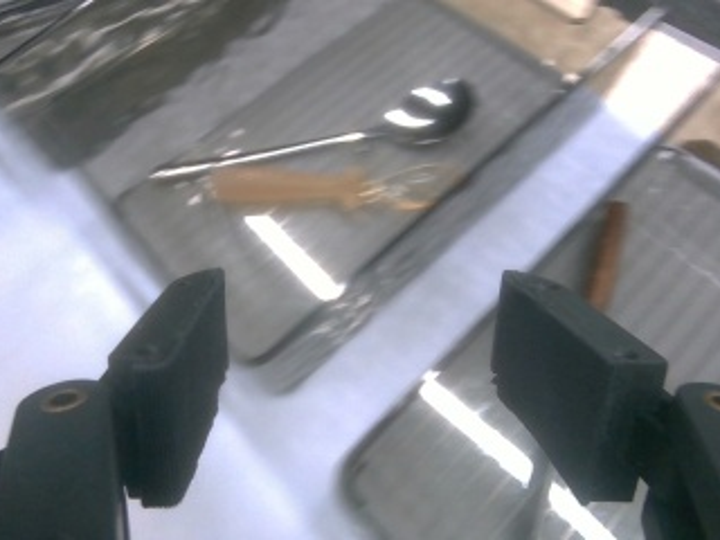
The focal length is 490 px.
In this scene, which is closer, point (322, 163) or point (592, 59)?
point (322, 163)

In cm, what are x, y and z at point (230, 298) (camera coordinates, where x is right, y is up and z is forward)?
(-6.7, -1.4, 24.6)

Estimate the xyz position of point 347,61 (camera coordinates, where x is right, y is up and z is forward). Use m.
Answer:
(-0.008, 0.132, 0.309)

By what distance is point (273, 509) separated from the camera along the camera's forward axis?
0.692 feet

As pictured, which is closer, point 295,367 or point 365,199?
point 295,367

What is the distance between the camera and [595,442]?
74mm

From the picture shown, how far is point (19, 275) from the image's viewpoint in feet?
0.816

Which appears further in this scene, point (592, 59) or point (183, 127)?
point (592, 59)

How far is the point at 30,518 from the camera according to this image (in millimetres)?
45

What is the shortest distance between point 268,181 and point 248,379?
103 millimetres

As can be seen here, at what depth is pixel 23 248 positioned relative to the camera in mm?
255

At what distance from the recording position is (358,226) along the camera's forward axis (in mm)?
263

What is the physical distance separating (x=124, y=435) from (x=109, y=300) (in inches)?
8.09

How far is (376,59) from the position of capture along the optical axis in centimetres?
31.1

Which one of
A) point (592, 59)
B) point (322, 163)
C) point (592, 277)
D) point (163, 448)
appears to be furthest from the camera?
point (592, 59)

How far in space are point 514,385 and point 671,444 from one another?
0.030 meters

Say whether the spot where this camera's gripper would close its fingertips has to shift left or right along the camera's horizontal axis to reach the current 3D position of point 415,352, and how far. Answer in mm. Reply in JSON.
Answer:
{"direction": "right", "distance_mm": 27}

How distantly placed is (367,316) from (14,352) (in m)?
0.180

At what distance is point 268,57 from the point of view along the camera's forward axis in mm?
308

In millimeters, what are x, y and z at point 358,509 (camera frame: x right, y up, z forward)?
(-1, -104, 212)

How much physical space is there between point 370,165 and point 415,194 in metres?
0.031

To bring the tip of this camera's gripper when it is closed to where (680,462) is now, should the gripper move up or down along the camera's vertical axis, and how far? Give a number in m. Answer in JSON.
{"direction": "down", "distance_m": 0.017}

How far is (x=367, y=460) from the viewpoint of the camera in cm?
22.0

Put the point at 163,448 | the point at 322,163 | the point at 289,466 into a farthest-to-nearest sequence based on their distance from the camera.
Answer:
the point at 322,163 → the point at 289,466 → the point at 163,448

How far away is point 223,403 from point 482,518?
12.5cm

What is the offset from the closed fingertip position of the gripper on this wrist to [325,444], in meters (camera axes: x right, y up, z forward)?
(-0.015, -0.073, 0.109)

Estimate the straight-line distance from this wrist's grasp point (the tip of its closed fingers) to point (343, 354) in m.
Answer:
0.130
